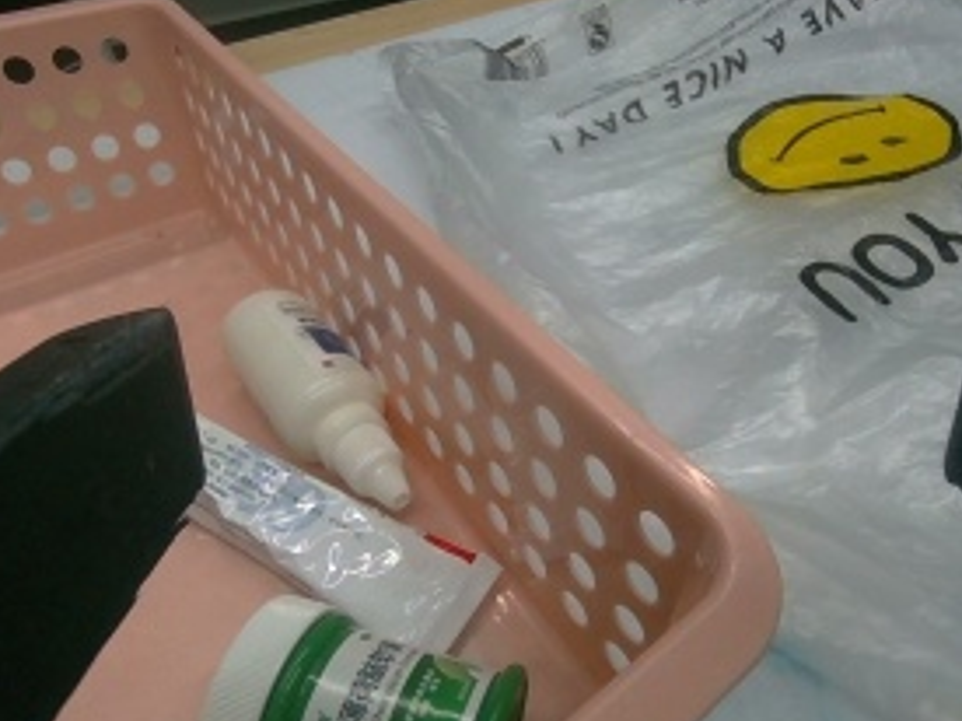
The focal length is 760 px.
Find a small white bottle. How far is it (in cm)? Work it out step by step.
Pixel: (309, 383)
Edges: (282, 440), (362, 367)
Apparent span = √((362 − 282)² + (440 − 367)²) = 108 px
Actual span ≈ 3.0 cm
Distance = focal length × actual span / apparent span = 760 × 3.0 / 108 = 21.1 cm
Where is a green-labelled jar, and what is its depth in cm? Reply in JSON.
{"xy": [355, 712], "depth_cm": 13.8}
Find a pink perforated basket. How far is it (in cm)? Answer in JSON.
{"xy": [634, 488], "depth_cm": 13.1}
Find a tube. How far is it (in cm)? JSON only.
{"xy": [320, 530], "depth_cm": 19.3}
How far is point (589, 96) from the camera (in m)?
0.383
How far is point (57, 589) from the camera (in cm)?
6.2
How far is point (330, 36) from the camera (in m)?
0.452
